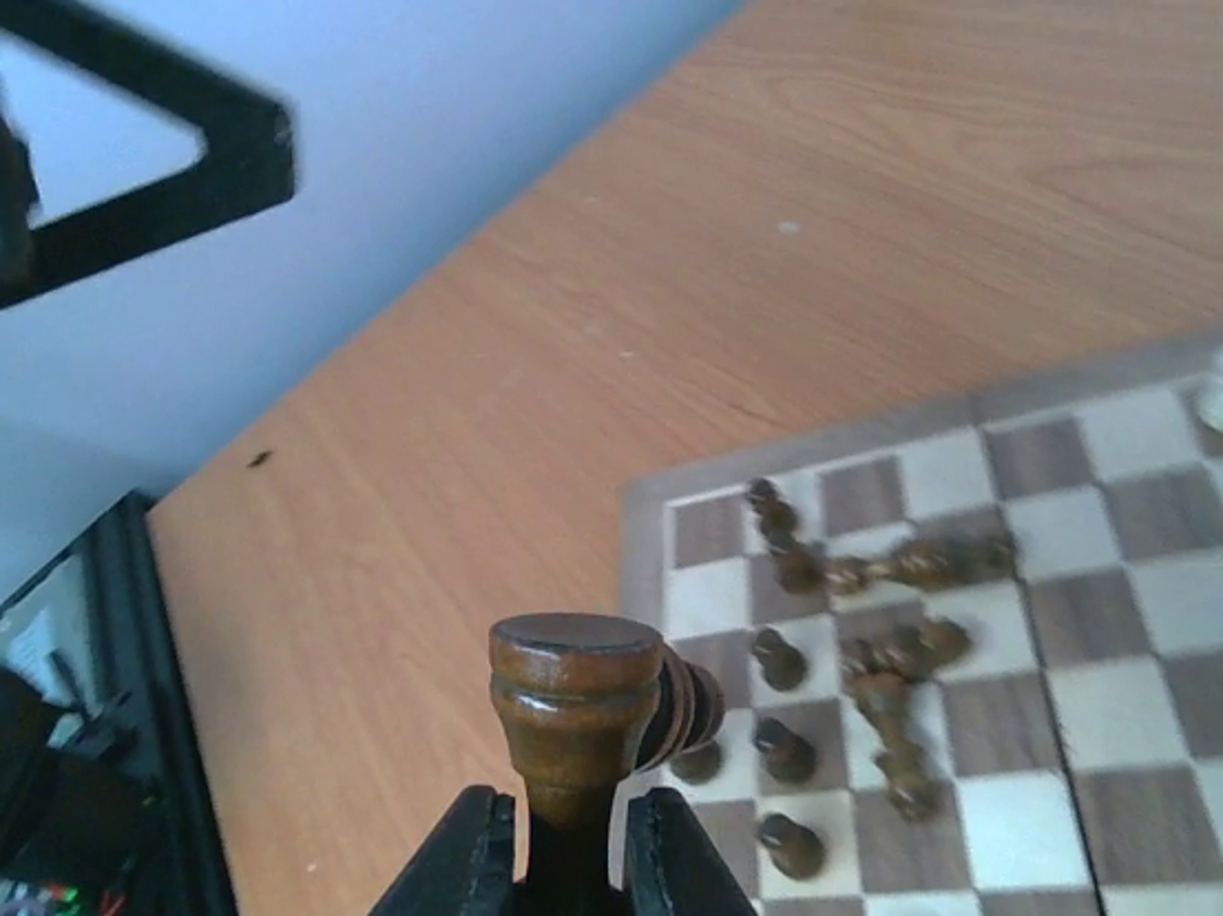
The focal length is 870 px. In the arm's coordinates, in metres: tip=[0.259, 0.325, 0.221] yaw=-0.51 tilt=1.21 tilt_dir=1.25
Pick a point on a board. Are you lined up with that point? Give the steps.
Board: at (1100, 740)
Spot straight below the gripper: (578, 821)
Offset right in the image ≈ 0.071 m
Offset up in the image ≈ 0.068 m
Image right, in the arm's axes = (cos(yaw), sin(yaw)) = (cos(-0.51), sin(-0.51)) = (0.873, -0.488)
Image up, in the arm's axes = (-sin(yaw), cos(yaw)) = (0.488, 0.873)
Move = offset right · image right + offset up · image up = 0.071 · (0.873, -0.488) + 0.068 · (0.488, 0.873) = (0.095, 0.025) m
Target = tip + move = (0.259, 0.325) + (0.095, 0.025) = (0.354, 0.350) m
Length of the move = √(0.095² + 0.025²) = 0.098 m
Lined up (within 0.02 m)? 0.098 ≥ 0.02, so no
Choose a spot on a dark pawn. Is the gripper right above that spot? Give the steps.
Dark pawn: at (790, 757)
Spot straight below the gripper: (578, 821)
Offset right in the image ≈ -0.012 m, after correcting for the viewing angle (in raw pixels, the point is right of the landing spot)
Offset up in the image ≈ 0.076 m
Image right, in the arm's axes = (cos(yaw), sin(yaw)) = (cos(-0.51), sin(-0.51)) = (0.873, -0.488)
Image up, in the arm's axes = (-sin(yaw), cos(yaw)) = (0.488, 0.873)
Move = offset right · image right + offset up · image up = -0.012 · (0.873, -0.488) + 0.076 · (0.488, 0.873) = (0.027, 0.072) m
Target = tip + move = (0.259, 0.325) + (0.027, 0.072) = (0.286, 0.397) m
Length of the move = √(0.027² + 0.072²) = 0.077 m
Lined up (within 0.02 m)? 0.077 ≥ 0.02, so no
